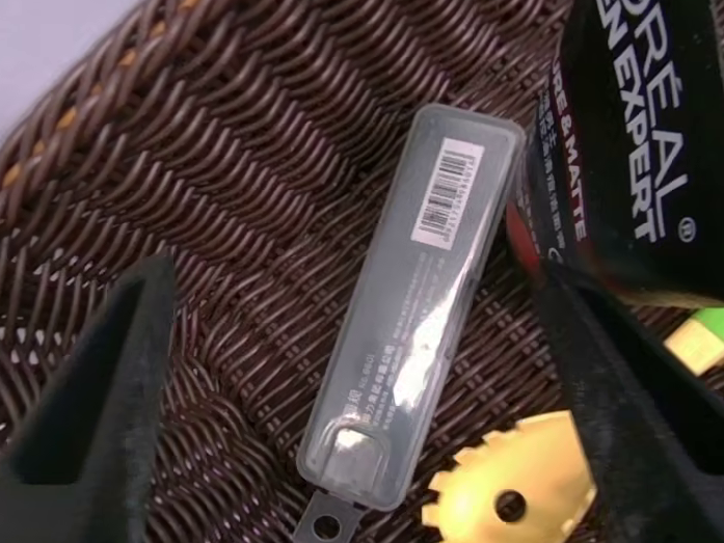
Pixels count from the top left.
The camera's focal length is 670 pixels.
Q: the depth at the point at (601, 246) (millimeters)? Number only.
A: 138
Q: the depth at the point at (238, 463) (millimeters)? Number only.
A: 217
Q: the depth at the point at (493, 310) (millimeters)? Number only.
A: 227
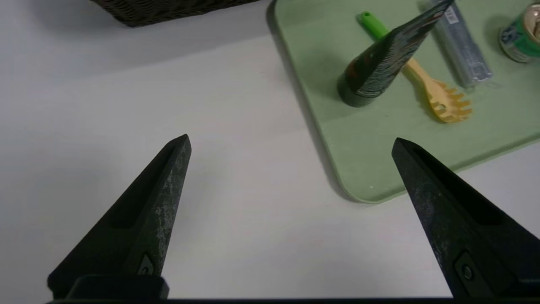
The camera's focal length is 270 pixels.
Q: the depth at the point at (506, 55) (millimeters)? Number only.
A: 354
Q: the depth at the point at (107, 85) (millimeters)? Number only.
A: 288
Q: the depth at the point at (330, 116) (millimeters)? Number only.
A: 307
